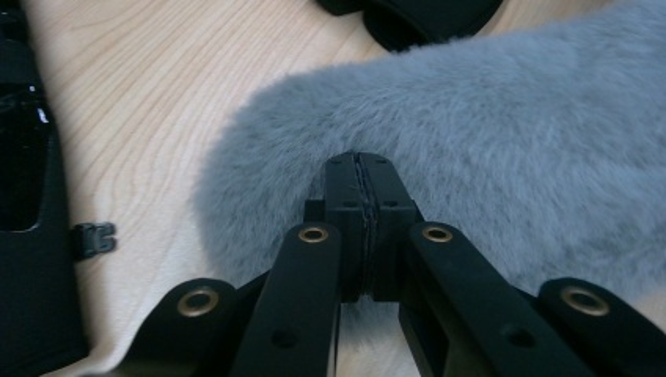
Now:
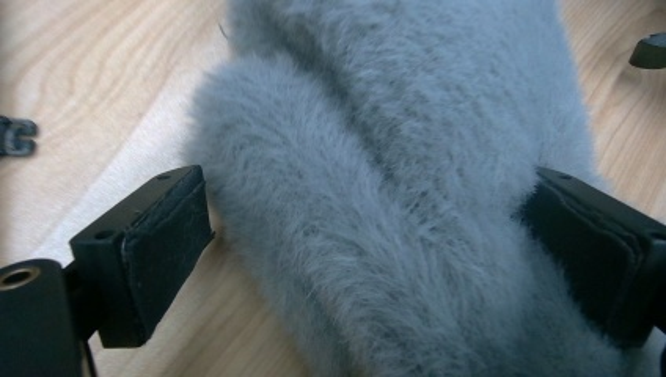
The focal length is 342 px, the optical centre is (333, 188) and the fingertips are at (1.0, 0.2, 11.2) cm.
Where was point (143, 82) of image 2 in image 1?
[185, 173]
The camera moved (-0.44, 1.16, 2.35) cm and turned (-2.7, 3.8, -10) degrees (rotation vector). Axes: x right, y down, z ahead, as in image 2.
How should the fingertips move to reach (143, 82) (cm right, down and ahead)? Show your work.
In image 1: (185, 173)
Lens distortion: small
Without the rotation = (185, 173) rotated by (2.7, -3.8, 10) degrees = (163, 128)
Shift in y = 128 - 82 = 46 px
Pixels from centre = 128 - 188 = -60 px
Depth = (focal length * move down - pixels from centre * move ahead) / shift = (342 * 1.16 - (-60) * 2.35) / 46 = (396.72 - (-141)) / 46 = 537.72 / 46 = 11.7 cm
Right of the camera = (x - centre x) * depth / focal length = (143 - 333) * 11.7 / 342 = -6.5 cm
Down from the camera = (y - centre y) * depth / focal length = (82 - 188) * 11.7 / 342 = -3.6 cm
Offset = (right, down, depth) - fingertips = (-6.5, -3.6, 11.7) - (1.0, 0.2, 11.2) = (-7.5, -3.8, 0.5) cm
If I closed now, would that point be between the fingertips? no
